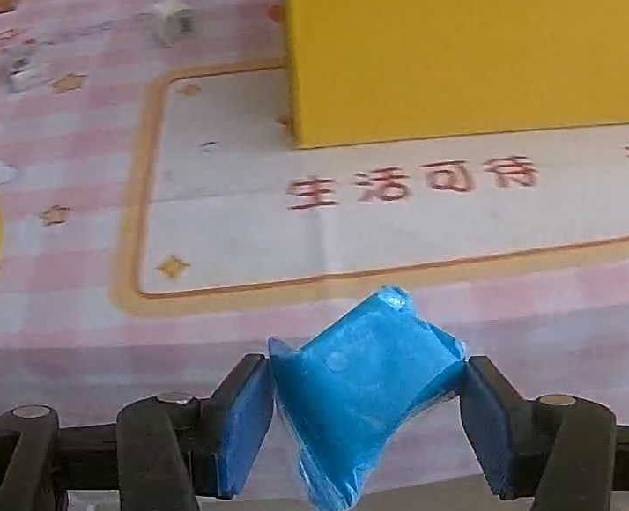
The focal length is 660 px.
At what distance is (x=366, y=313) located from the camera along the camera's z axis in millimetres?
134

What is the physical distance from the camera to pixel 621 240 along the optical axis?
12.08 inches

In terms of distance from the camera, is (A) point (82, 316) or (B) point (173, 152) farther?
(B) point (173, 152)

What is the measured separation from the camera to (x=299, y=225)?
1.072ft

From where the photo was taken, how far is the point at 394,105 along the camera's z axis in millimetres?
348

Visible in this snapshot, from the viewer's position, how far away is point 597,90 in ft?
1.142

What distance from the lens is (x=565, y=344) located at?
29.2 cm

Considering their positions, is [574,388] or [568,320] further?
[574,388]

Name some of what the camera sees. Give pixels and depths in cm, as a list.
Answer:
- pink checked tablecloth (227, 122): 38.9 cm
- crumpled blue packet (364, 395): 12.5 cm
- open yellow cardboard box (492, 25): 31.3 cm

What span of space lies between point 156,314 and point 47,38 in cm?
31.8

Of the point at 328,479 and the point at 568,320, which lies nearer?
the point at 328,479

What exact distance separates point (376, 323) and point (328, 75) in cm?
22.5

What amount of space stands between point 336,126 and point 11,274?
191 mm

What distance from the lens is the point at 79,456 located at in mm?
85

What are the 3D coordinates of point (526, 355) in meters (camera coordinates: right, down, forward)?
(0.098, 0.047, 0.293)

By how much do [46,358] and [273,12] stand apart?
1.066 ft

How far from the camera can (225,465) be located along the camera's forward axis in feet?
0.314

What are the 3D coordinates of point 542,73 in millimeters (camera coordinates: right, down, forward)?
(125, -100, 338)
